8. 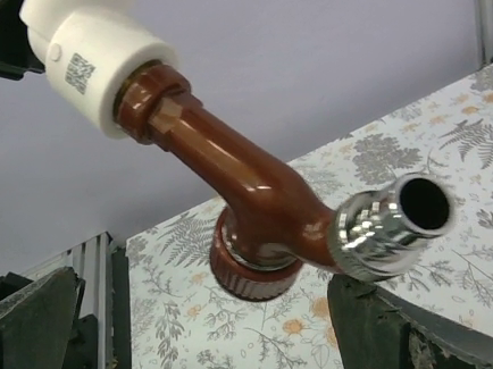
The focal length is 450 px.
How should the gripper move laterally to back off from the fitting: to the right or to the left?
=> left
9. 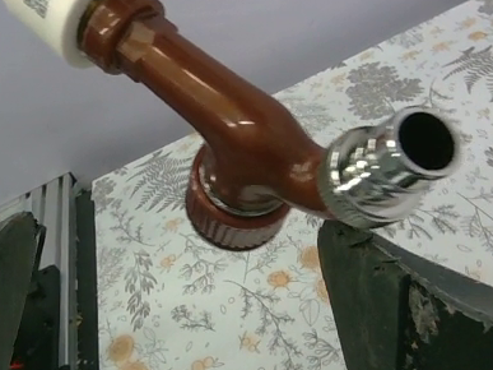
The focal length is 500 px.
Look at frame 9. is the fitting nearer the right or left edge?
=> right
